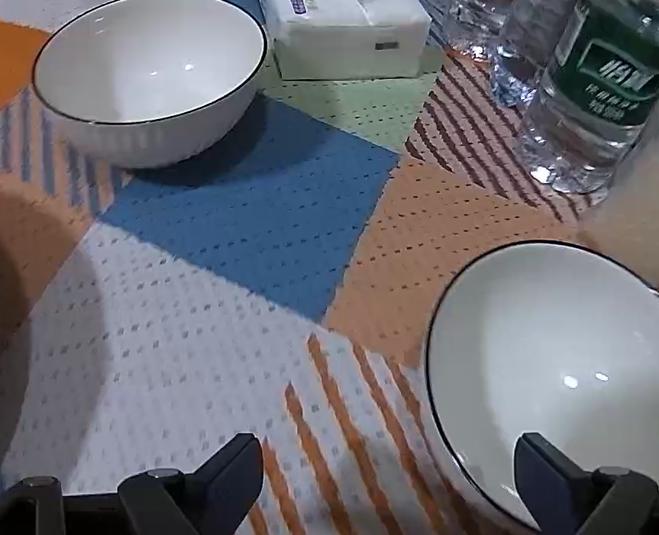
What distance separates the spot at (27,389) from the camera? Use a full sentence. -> The camera sees the spot at (27,389) at a depth of 21.9 cm.
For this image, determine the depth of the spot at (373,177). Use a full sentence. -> The spot at (373,177) lies at roughly 30.9 cm from the camera.
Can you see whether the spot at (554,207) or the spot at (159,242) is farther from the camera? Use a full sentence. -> Of the spot at (554,207) and the spot at (159,242), the one sitting further away is the spot at (554,207).
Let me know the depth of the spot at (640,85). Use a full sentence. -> The range from the camera to the spot at (640,85) is 24.5 cm.
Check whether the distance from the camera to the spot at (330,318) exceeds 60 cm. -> no
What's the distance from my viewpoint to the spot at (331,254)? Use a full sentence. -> The camera depth at the spot at (331,254) is 27.7 cm.
